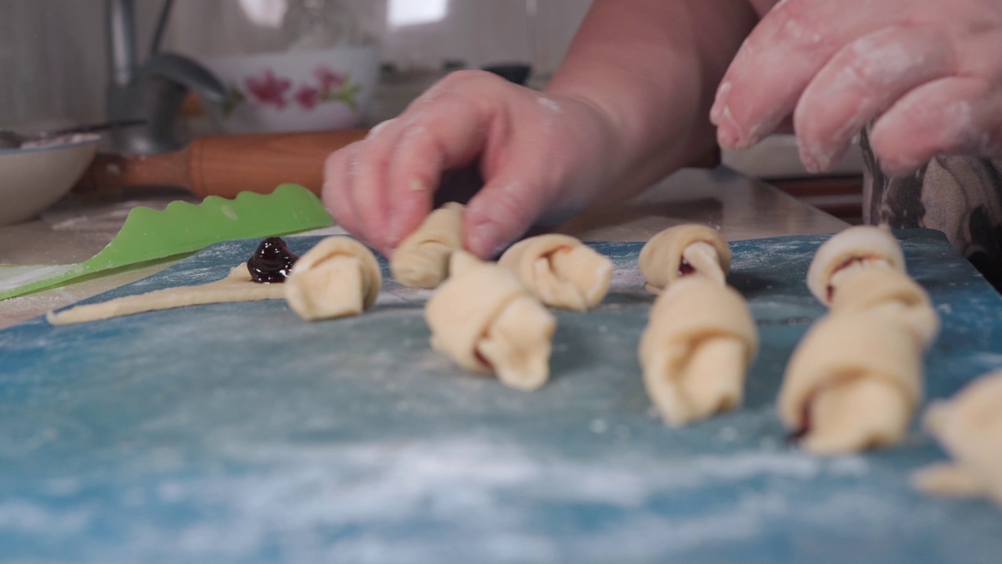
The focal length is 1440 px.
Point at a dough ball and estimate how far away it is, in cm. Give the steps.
Location: (560, 271)
Edges: (505, 251), (608, 287)
Size in pixels = √((608 - 505)² + (287 - 251)²) = 109 px
Physical size ≈ 5.4 cm
Distance = focal length · physical size / size in pixels = 1440 · 5.4 / 109 = 71.3 cm
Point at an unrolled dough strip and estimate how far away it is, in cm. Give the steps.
Location: (174, 298)
Edges: (47, 318), (282, 284)
Size in pixels = √((282 - 47)² + (318 - 284)²) = 237 px
Physical size ≈ 12.2 cm
Distance = focal length · physical size / size in pixels = 1440 · 12.2 / 237 = 74.1 cm
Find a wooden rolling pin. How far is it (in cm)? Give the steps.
Location: (225, 164)
Edges: (78, 182), (365, 135)
Size in pixels = √((365 - 78)² + (182 - 135)²) = 291 px
Physical size ≈ 21.9 cm
Distance = focal length · physical size / size in pixels = 1440 · 21.9 / 291 = 108.4 cm
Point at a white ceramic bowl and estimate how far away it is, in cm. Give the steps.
Location: (296, 90)
Edges: (206, 104), (376, 78)
Size in pixels = √((376 - 206)² + (104 - 78)²) = 172 px
Physical size ≈ 16.7 cm
Distance = focal length · physical size / size in pixels = 1440 · 16.7 / 172 = 139.8 cm
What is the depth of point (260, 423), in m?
0.587
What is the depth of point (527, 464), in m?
0.548
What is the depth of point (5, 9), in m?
1.325
